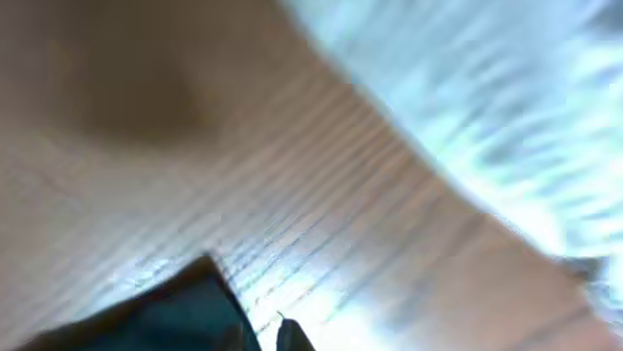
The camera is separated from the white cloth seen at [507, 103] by 0.140 meters.
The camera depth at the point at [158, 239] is 0.142 meters.
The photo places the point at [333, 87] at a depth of 0.147 meters.
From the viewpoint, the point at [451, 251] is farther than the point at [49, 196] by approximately 0.041 meters.
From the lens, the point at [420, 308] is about 0.173 meters away.
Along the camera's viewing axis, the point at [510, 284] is 0.181 meters out.
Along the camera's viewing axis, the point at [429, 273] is 0.171 meters out.
